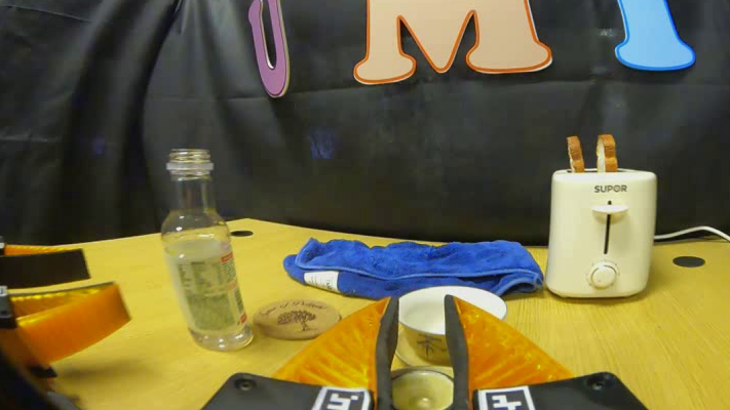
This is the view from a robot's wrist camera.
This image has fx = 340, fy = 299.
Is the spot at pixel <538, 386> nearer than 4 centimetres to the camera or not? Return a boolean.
false
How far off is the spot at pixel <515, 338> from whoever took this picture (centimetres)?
10.2 centimetres
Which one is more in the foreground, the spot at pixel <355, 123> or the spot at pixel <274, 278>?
the spot at pixel <274, 278>
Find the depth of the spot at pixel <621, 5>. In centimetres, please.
32.5 centimetres
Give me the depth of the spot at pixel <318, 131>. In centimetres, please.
68.8 centimetres
